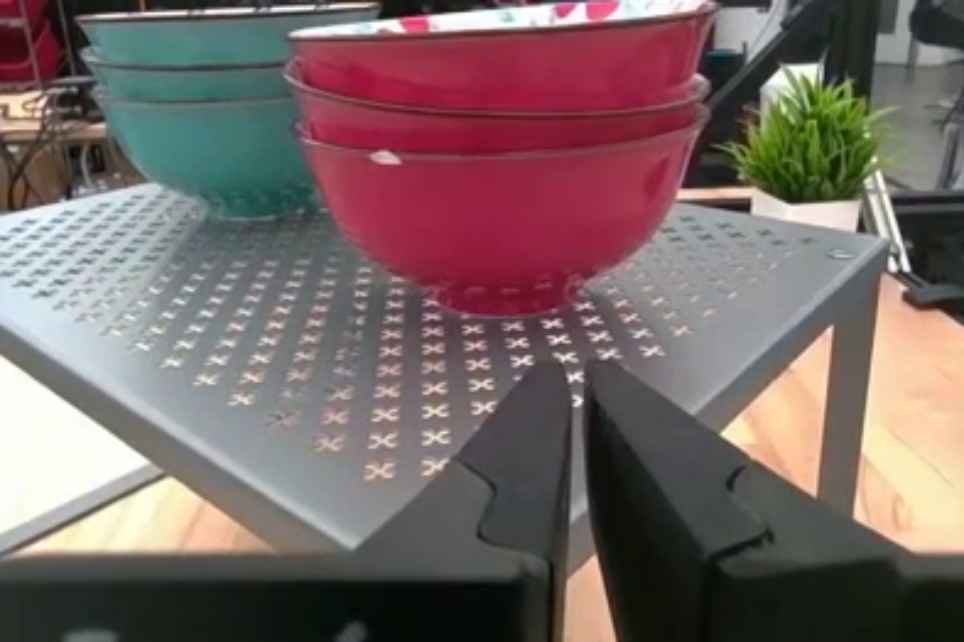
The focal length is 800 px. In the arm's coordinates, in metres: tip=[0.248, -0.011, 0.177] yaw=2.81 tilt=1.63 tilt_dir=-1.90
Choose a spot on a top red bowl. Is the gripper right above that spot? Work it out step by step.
Top red bowl: pixel (607, 52)
Going straight down, the gripper lands: below the picture
Error right in the picture ≈ 0.012 m
Error up in the picture ≈ 0.077 m
Picture right, in the arm's axes = (cos(yaw), sin(yaw)) = (cos(2.81), sin(2.81)) = (-0.946, 0.326)
Picture up, in the arm's axes = (-sin(yaw), cos(yaw)) = (-0.326, -0.946)
Move = error right × picture right + error up × picture up = 0.012 × (-0.946, 0.326) + 0.077 × (-0.326, -0.946) = (-0.036, -0.069) m
New position = tip + move = (0.248, -0.011) + (-0.036, -0.069) = (0.212, -0.080) m
Distance to move = √((-0.036)² + (-0.069)²) = 0.078 m
Lined up (within 0.02 m)? 0.078 ≥ 0.02, so no
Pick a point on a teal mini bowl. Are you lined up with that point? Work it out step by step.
Teal mini bowl: pixel (133, 82)
Going straight down, the gripper lands: below the picture
Error right in the picture ≈ -0.144 m
Error up in the picture ≈ 0.187 m
Picture right, in the arm's axes = (cos(yaw), sin(yaw)) = (cos(2.81), sin(2.81)) = (-0.946, 0.326)
Picture up, in the arm's axes = (-sin(yaw), cos(yaw)) = (-0.326, -0.946)
Move = error right × picture right + error up × picture up = -0.144 × (-0.946, 0.326) + 0.187 × (-0.326, -0.946) = (0.075, -0.224) m
New position = tip + move = (0.248, -0.011) + (0.075, -0.224) = (0.323, -0.235) m
Distance to move = √(0.075² + (-0.224)²) = 0.236 m
Lined up (within 0.02 m)? 0.236 ≥ 0.02, so no
